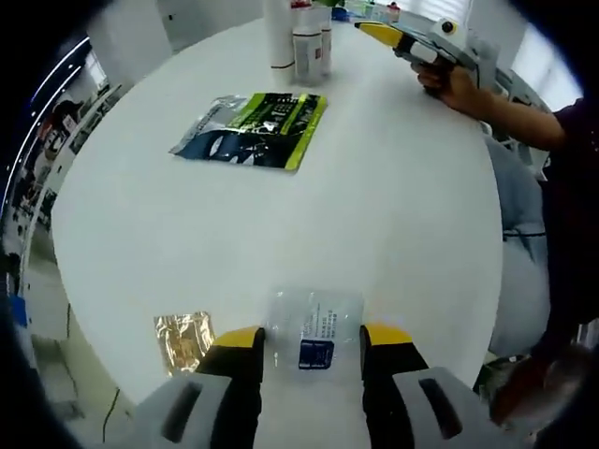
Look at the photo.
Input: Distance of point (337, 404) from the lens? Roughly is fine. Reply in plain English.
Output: 0.10 m from the camera.
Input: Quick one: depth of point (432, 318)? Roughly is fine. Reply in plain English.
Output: Looks like 0.11 m.
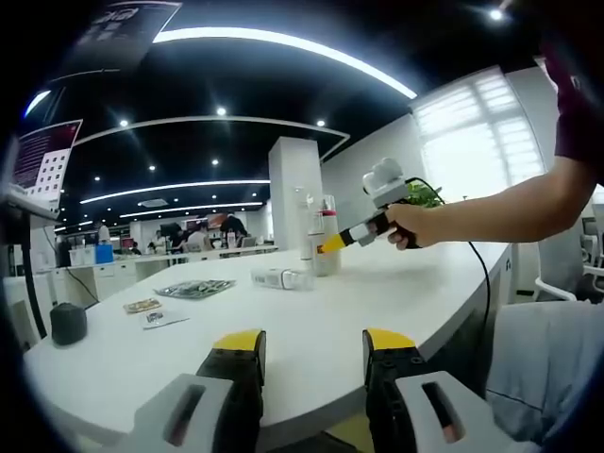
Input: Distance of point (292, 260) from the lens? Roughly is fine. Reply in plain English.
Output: 0.62 m from the camera.
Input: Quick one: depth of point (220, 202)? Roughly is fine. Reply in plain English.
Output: Looks like 4.98 m.
